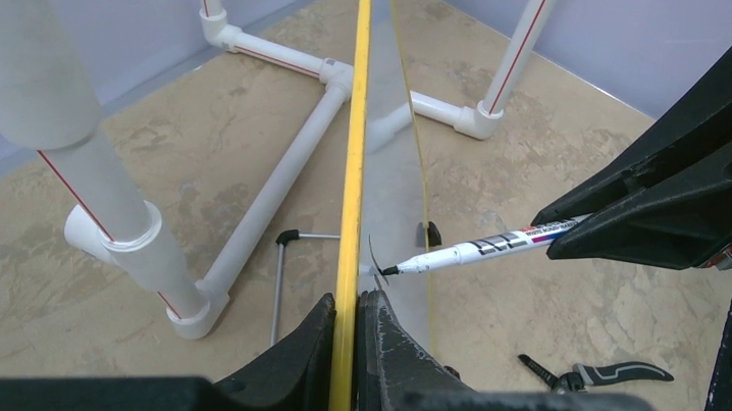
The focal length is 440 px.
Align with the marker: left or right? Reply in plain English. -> Right.
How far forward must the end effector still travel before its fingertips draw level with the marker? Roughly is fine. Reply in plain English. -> Roughly 5 cm.
